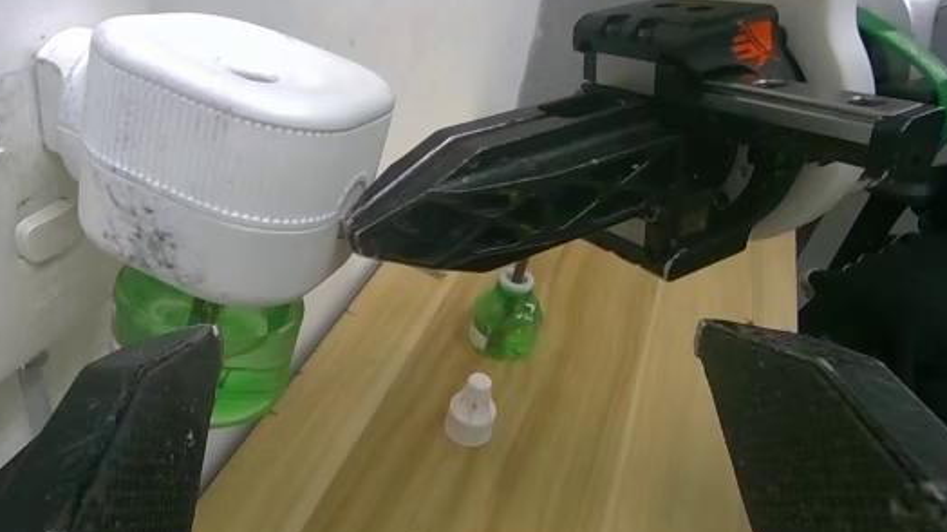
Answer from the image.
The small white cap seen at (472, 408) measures 26mm across.
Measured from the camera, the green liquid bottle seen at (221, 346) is 101mm away.
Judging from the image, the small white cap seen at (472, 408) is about 41mm long.
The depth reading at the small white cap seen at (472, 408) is 376mm.
